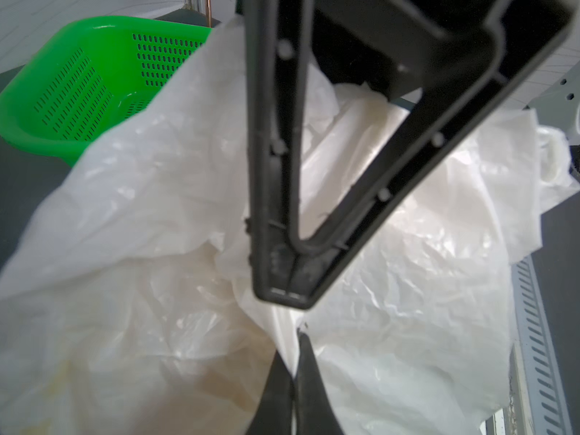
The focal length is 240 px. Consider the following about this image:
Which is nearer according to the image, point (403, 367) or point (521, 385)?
point (403, 367)

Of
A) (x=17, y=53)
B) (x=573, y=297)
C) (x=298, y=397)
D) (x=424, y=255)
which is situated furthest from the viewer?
(x=17, y=53)

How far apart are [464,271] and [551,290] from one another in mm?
391

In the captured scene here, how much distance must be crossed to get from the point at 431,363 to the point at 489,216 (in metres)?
0.063

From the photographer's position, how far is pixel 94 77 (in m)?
0.326

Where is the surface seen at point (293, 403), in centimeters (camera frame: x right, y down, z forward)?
(0.1, 5.1, 7.4)

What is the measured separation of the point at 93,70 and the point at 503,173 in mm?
449

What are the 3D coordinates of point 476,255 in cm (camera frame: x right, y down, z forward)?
(6.9, 1.3, 8.9)

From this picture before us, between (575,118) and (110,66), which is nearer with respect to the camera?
(575,118)

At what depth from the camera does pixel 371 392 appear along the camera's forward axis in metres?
0.105

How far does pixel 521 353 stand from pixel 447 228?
315 mm

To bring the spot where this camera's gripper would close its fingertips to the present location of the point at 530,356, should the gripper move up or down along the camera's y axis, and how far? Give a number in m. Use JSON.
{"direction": "down", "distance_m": 0.101}

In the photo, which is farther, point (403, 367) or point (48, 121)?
point (48, 121)

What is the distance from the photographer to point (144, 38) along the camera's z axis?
33.9 centimetres

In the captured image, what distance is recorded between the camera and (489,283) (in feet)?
0.297

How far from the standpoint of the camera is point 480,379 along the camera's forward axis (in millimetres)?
108

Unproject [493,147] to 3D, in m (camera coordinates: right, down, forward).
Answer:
(0.077, -0.025, 0.090)

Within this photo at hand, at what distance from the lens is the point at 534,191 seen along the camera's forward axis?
88 mm

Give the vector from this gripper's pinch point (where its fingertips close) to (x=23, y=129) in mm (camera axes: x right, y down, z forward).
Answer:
(-260, -128, 141)

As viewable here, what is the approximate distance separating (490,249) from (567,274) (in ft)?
1.414

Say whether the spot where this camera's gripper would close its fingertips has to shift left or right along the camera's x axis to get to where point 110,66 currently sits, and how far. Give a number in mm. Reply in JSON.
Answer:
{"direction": "left", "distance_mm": 254}

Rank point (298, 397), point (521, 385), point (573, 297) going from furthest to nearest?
point (573, 297)
point (521, 385)
point (298, 397)

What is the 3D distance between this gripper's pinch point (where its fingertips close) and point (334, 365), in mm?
20

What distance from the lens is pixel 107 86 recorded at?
348mm

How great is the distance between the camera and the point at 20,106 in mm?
240

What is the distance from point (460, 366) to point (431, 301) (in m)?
0.039

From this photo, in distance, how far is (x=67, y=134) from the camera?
0.286 m
